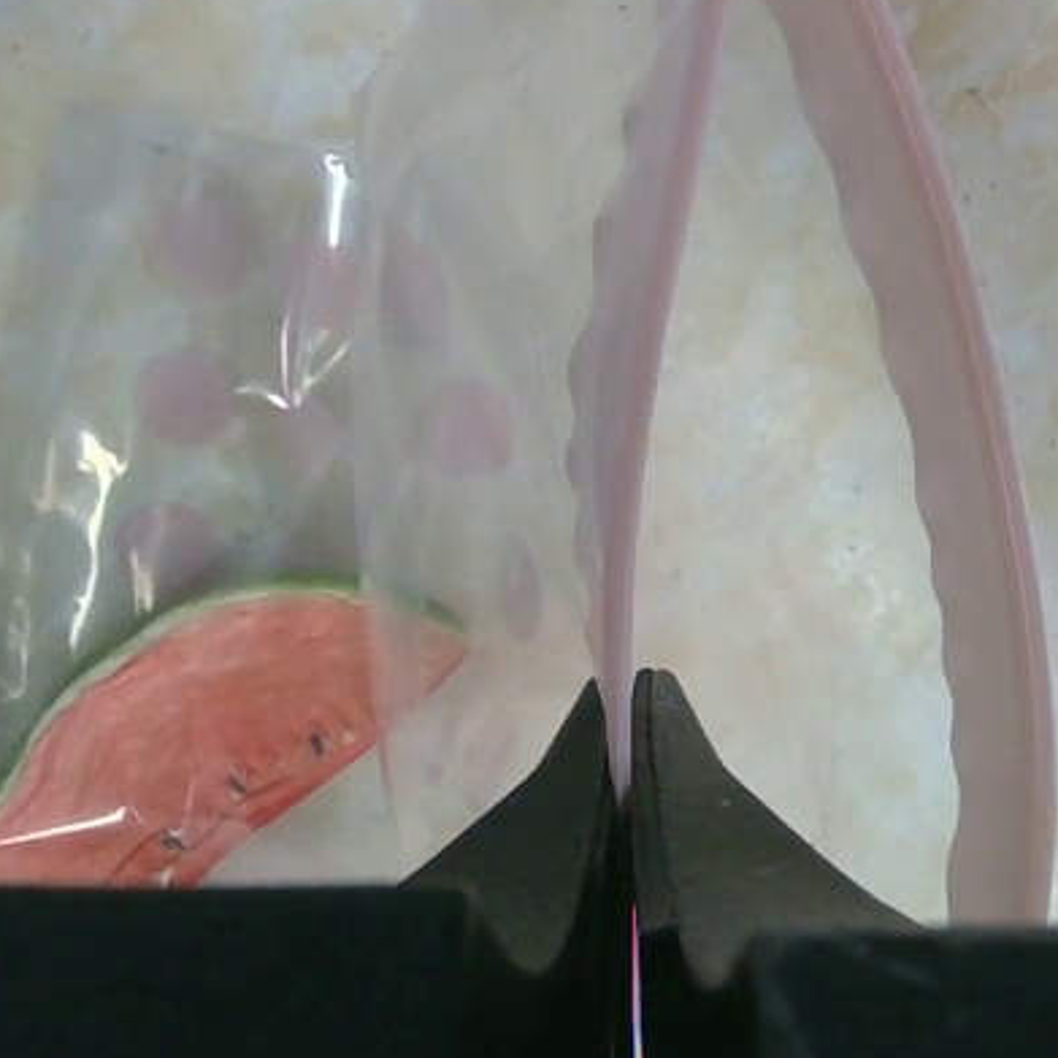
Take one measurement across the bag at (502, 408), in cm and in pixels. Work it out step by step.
True size: about 27.8 cm
Opposite edges: (31, 408), (999, 408)
Size in the image = 999 - 31 = 968 px
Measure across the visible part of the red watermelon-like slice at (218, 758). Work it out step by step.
True size: about 5.9 cm
Opposite edges: (130, 643), (266, 822)
Size in the image = sqrt((266 - 130)^2 + (822 - 643)^2) = 225 px
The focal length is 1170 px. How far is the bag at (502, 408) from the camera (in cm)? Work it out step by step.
Depth = focal length * true size / size in the image = 1170 * 27.8 / 968 = 33.6 cm
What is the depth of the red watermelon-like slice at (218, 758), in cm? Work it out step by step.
Depth = focal length * true size / size in the image = 1170 * 5.9 / 225 = 30.7 cm
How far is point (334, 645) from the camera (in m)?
0.315
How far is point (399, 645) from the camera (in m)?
0.323
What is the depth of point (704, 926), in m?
0.075
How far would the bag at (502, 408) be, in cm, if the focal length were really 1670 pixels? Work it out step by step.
Depth = focal length * true size / size in the image = 1670 * 27.8 / 968 = 48.0 cm
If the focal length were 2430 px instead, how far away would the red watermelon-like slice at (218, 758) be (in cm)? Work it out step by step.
Depth = focal length * true size / size in the image = 2430 * 5.9 / 225 = 63.7 cm
